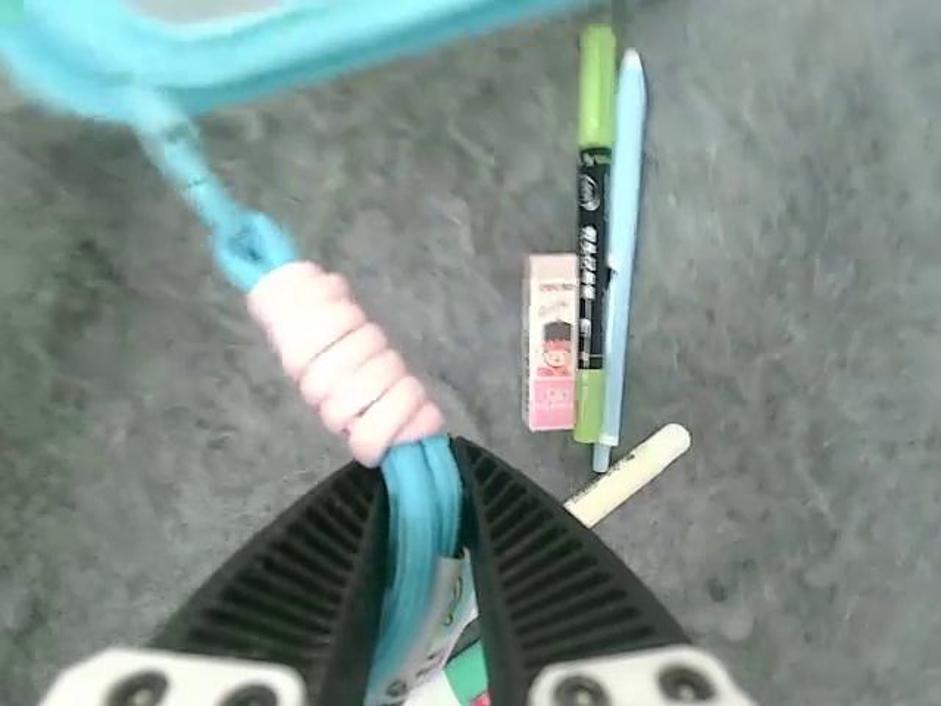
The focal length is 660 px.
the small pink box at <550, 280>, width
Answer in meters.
0.018 m
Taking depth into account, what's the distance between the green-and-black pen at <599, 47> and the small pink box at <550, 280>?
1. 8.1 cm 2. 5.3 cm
1.
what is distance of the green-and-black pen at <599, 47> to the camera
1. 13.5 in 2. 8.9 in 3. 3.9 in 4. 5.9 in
2.
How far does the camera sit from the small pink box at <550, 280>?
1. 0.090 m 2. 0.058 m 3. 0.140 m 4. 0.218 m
4.
